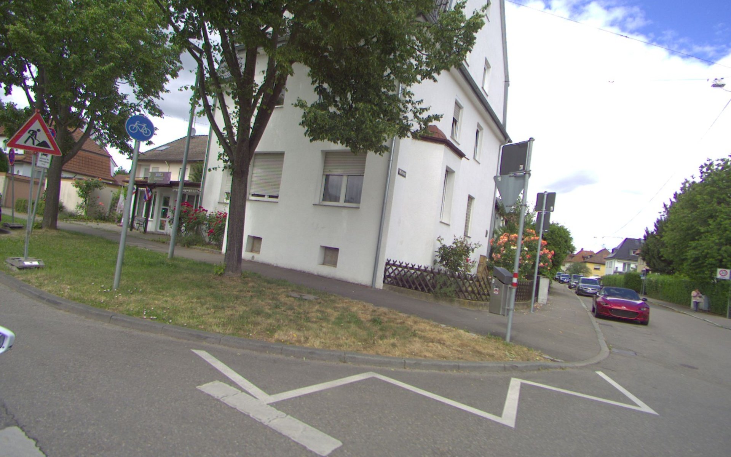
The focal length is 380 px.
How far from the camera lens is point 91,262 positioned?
29.1 feet

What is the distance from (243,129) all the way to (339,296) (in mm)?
4077

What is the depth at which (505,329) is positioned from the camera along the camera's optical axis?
8283 millimetres

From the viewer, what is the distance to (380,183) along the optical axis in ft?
35.9

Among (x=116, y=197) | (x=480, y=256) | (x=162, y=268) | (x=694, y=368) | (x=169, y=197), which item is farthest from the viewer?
(x=116, y=197)

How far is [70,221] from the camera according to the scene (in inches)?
832

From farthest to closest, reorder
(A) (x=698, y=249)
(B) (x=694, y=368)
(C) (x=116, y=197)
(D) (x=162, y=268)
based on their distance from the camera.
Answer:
(A) (x=698, y=249) > (C) (x=116, y=197) > (D) (x=162, y=268) > (B) (x=694, y=368)

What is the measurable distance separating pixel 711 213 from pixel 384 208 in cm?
2700

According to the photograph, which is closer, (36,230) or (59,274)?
(59,274)

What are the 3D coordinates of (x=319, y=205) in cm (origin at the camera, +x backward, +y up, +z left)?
(-1194, 102, 151)

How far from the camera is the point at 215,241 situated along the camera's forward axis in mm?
14710

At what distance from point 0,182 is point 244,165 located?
106 ft

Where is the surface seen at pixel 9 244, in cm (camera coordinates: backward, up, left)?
(-1019, -14, 971)

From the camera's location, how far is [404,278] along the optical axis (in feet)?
34.5

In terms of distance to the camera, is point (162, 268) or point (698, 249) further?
point (698, 249)

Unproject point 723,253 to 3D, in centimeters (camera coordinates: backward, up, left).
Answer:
(-2373, -86, -2249)

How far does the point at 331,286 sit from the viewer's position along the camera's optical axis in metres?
10.2

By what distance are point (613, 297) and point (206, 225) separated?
1710 cm

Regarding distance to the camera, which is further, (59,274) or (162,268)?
(162,268)

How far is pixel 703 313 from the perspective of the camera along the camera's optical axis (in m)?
25.2

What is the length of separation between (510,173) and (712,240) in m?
26.9

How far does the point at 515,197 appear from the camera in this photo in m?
7.25

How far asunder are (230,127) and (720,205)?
32.2m
